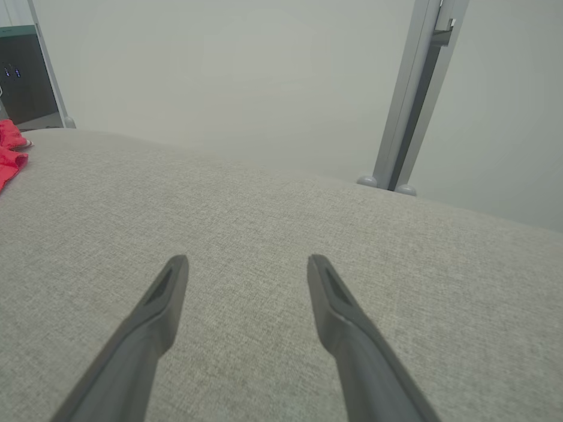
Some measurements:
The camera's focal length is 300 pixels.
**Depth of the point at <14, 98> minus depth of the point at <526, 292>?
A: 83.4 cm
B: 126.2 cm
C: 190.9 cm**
B

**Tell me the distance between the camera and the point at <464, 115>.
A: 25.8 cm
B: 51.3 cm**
B

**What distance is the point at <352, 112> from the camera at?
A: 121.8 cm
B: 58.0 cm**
B

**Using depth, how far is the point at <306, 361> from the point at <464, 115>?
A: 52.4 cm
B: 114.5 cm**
A

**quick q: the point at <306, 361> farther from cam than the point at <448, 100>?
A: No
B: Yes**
A

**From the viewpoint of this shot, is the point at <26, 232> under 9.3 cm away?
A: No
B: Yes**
A

